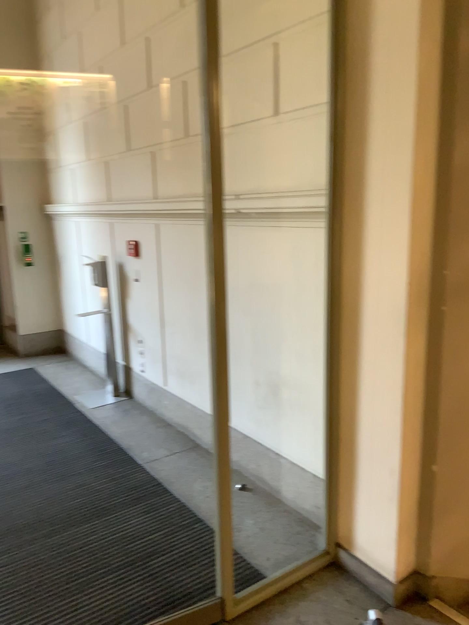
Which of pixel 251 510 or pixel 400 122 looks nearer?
pixel 400 122

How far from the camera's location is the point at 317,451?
280cm

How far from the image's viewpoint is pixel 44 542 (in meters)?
2.80

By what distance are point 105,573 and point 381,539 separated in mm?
1342

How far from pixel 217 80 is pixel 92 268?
220cm

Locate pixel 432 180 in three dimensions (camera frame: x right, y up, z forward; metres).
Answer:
(0.77, 0.49, 2.02)

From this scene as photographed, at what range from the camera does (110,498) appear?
321 cm

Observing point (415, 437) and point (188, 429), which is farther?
point (188, 429)

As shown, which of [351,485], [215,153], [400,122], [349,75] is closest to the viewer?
[400,122]

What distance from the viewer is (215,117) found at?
3166mm

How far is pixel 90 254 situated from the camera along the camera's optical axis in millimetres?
4801

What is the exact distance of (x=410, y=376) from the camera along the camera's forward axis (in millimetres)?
2201

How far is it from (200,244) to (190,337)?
670 millimetres

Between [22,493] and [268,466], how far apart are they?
1.57m

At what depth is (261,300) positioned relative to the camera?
3027 mm

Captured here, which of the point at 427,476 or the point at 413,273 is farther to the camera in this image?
the point at 427,476

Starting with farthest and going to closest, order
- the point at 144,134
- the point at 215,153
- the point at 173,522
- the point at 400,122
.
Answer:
the point at 144,134 > the point at 215,153 > the point at 173,522 > the point at 400,122

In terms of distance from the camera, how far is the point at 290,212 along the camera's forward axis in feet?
8.75

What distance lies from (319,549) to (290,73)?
2.41m

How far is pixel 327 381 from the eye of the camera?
8.16 ft

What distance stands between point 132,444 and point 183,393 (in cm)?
54

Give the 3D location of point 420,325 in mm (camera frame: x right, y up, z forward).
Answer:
(771, -79, 2145)

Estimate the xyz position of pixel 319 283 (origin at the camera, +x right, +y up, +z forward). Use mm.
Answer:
(434, 113, 2605)
